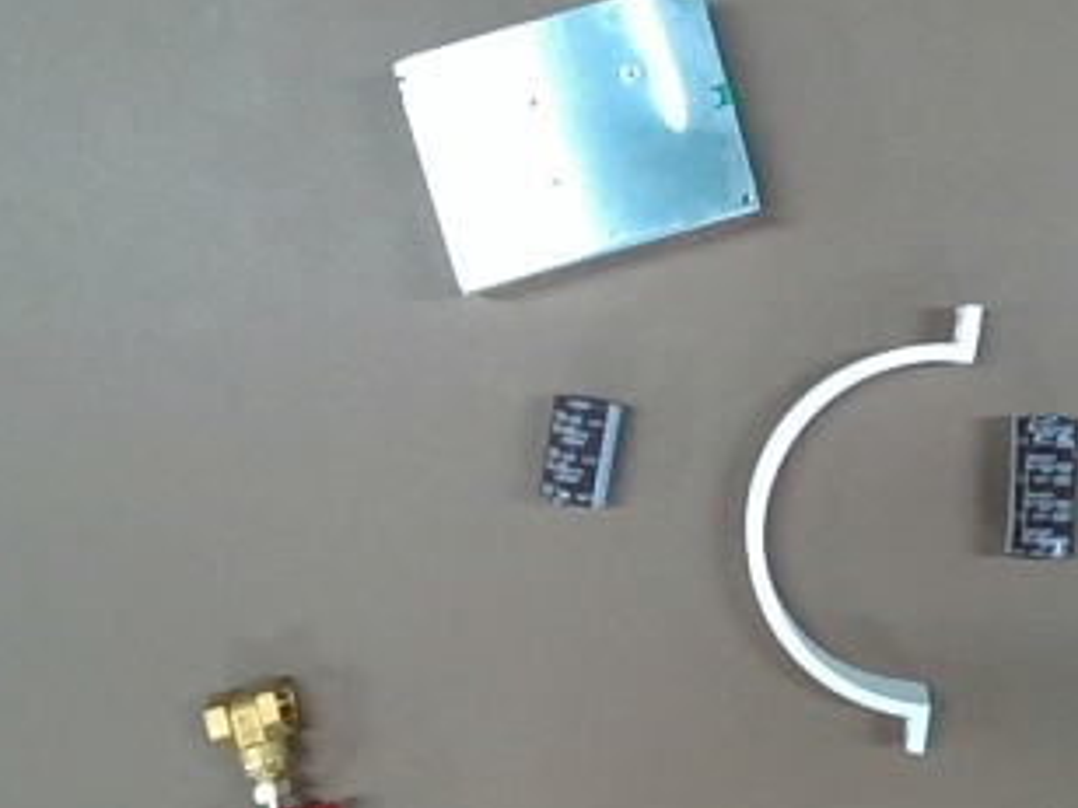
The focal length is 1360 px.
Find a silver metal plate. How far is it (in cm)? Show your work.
Position in the image: (579, 138)
Opposite edges: (430, 179), (729, 92)
Span in pixels = sqrt((729 - 430)**2 + (179 - 92)**2) = 311 px
Actual span ~ 12.9 cm
Distance = focal length * actual span / span in pixels = 1360 * 12.9 / 311 = 56.4 cm
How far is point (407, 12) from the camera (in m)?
0.590
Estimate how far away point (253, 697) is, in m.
0.608
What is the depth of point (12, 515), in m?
0.617
